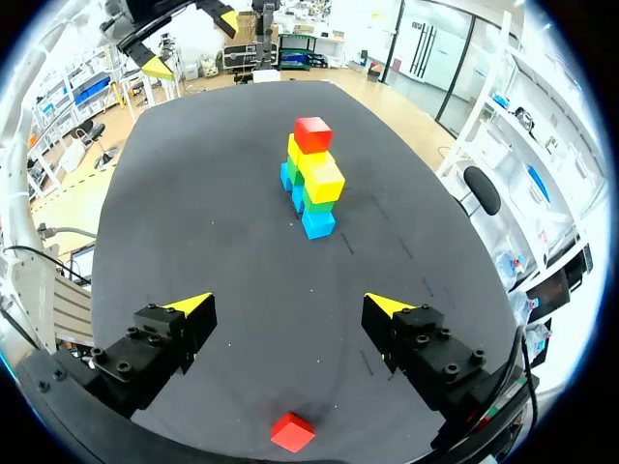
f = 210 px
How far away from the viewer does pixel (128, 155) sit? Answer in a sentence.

The camera sees pixel (128, 155) at a depth of 32.6 centimeters.

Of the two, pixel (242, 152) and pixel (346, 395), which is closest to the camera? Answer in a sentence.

The nearer to the camera, of pixel (242, 152) and pixel (346, 395), is pixel (346, 395).

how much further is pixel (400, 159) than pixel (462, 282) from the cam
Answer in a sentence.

The camera's distance to pixel (400, 159) is greater than its distance to pixel (462, 282) by 14.5 centimeters.

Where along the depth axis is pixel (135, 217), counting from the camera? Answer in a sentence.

From the viewpoint of this photo, pixel (135, 217) is 24.7 centimeters away.

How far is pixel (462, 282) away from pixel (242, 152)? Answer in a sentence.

The estimated distance from pixel (242, 152) to pixel (462, 282) is 43.5 centimeters.

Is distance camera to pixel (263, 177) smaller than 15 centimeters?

No

